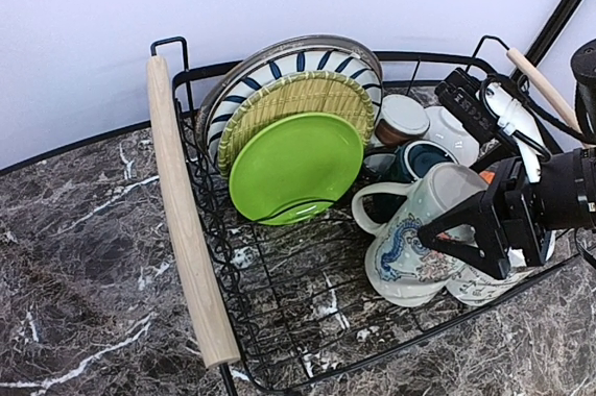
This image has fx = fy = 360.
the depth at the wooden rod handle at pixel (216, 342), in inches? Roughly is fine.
6 inches.
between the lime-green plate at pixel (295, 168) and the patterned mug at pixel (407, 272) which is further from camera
The lime-green plate.
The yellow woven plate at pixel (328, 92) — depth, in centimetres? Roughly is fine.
34 centimetres.
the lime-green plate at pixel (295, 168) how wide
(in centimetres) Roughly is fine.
15 centimetres.
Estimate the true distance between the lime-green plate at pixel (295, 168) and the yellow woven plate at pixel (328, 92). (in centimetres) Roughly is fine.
9 centimetres.
